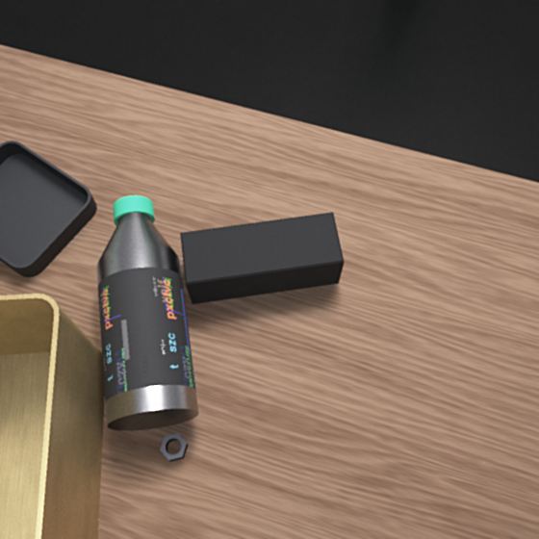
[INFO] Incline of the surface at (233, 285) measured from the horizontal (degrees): 90°
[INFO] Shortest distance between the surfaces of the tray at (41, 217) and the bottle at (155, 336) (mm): 27 mm
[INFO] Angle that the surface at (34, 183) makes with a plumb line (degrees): 90°
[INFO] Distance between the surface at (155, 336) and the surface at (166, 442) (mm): 77 mm
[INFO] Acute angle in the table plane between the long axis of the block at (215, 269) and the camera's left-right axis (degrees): 9°
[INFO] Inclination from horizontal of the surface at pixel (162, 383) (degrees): 23°
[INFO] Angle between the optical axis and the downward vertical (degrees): 24°
